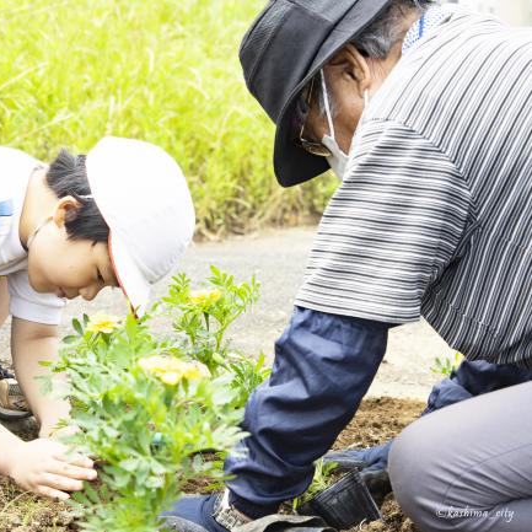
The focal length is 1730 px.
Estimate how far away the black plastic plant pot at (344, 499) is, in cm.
234.3
